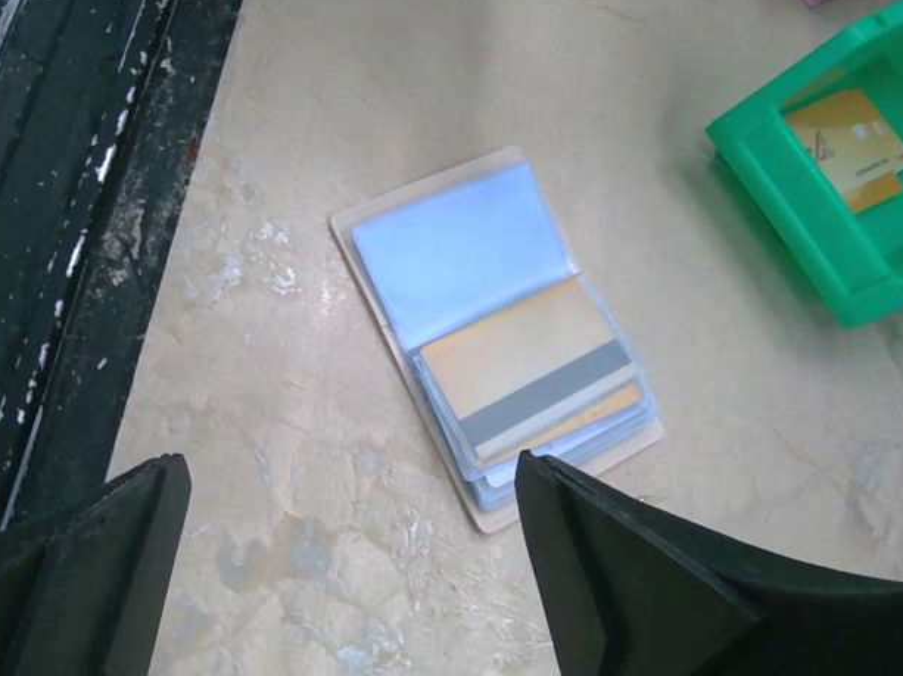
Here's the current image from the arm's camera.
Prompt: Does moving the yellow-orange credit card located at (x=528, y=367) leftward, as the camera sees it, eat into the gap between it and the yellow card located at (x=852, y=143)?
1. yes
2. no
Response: 2

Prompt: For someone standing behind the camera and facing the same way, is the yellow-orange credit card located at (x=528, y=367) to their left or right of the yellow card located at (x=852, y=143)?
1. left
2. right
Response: 1

